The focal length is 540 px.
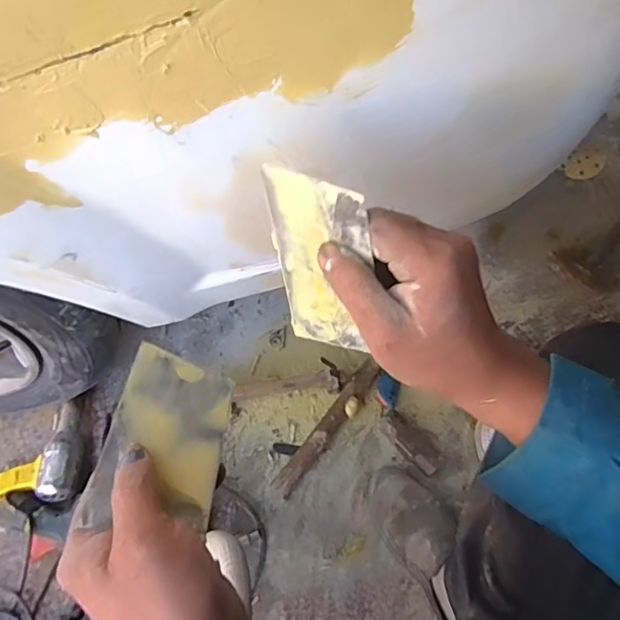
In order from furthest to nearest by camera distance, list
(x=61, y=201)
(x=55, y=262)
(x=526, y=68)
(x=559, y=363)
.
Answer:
(x=55, y=262), (x=61, y=201), (x=526, y=68), (x=559, y=363)

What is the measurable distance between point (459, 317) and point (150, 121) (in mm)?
246

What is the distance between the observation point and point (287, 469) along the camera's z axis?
0.858m

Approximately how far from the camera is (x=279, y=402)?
93.0 centimetres

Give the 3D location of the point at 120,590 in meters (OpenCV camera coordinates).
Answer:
(-0.098, 0.143, 0.294)

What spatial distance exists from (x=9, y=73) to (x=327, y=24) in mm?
198

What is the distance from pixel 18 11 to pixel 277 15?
5.64 inches

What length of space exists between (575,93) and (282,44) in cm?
26.5

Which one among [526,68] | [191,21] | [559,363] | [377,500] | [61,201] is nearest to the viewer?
[191,21]

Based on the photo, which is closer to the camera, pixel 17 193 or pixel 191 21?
pixel 191 21

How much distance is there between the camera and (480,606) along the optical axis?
65.9 cm

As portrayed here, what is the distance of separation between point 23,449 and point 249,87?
2.591 feet

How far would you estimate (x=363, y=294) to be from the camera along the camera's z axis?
1.032 feet

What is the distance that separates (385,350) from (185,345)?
2.365ft

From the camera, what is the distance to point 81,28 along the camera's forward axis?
0.975 feet

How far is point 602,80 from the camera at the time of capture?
0.429 metres

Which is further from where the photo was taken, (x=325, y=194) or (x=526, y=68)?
(x=526, y=68)

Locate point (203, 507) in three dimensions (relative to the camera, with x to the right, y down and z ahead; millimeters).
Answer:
(-67, 123, 353)

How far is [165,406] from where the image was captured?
14.99 inches

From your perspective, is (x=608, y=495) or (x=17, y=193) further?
(x=17, y=193)

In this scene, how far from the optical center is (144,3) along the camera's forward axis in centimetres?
29.0

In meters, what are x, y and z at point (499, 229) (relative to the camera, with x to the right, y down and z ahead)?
(0.388, -0.167, 1.072)

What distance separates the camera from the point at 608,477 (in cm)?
32.2
